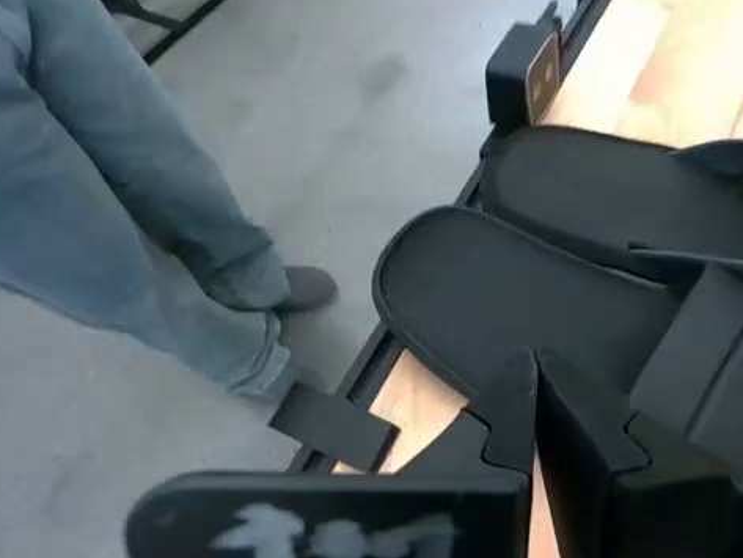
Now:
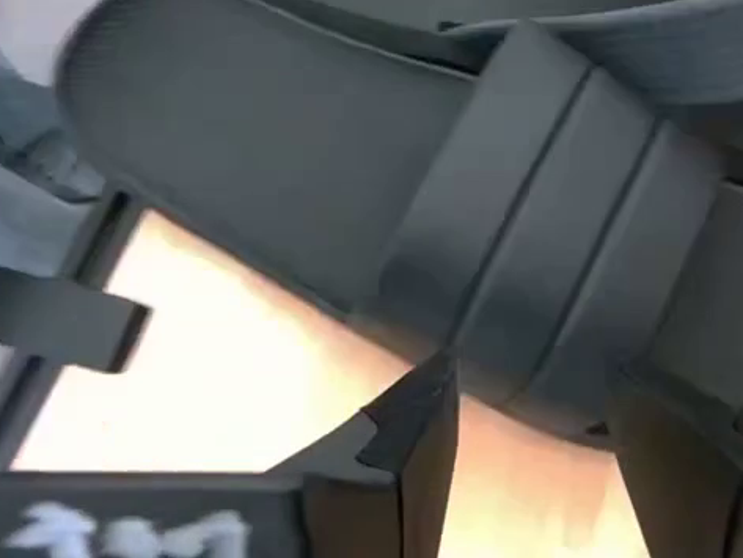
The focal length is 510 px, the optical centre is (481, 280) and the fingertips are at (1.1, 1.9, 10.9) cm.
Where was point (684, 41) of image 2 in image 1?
out of view
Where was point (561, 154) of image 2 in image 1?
[735, 361]
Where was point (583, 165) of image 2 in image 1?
out of view
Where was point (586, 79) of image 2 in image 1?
out of view
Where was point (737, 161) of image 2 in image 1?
out of view
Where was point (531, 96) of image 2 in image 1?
[718, 319]
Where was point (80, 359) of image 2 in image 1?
[347, 459]
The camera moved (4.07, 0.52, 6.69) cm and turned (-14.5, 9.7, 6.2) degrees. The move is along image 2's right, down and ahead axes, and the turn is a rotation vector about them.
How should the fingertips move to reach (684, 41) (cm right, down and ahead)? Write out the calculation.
Match in image 1: out of view, so can't triangulate
Depth ≈ 14.5 cm
Right of the camera = (x - centre x) × depth / focal length = (684 - 481) × 14.5 / 510 = 5.8 cm
Down from the camera = (y - centre y) × depth / focal length = (41 - 280) × 14.5 / 510 = -6.8 cm
From the fingertips = (right, down, depth) - fingertips = (5.8, -6.8, 14.5) - (1.1, 1.9, 10.9) = (4.7, -8.7, 3.6) cm
Between the fingers? no
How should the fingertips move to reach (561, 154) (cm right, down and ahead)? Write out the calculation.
Match in image 1: (735, 361)
Lens distortion: small
Corrected for the turn = (735, 361) rotated by (14.5, -9.7, -6.2) degrees = (634, 208)
Shift in x = 634 - 561 = 73 px
Pixels from centre = 634 - 481 = 153 px
Depth = (focal length × move right - pixels from centre × move ahead) / shift = (510 × 4.07 - 153 × 6.69) / 73 = (2075.7 - 1023.57) / 73 = 1052.13 / 73 = 14.4 cm
Right of the camera = (x - centre x) × depth / focal length = (561 - 481) × 14.4 / 510 = 2.3 cm
Down from the camera = (y - centre y) × depth / focal length = (154 - 280) × 14.4 / 510 = -3.6 cm
From the fingertips = (right, down, depth) - fingertips = (2.3, -3.6, 14.4) - (1.1, 1.9, 10.9) = (1.2, -5.5, 3.5) cm
Between the fingers? no
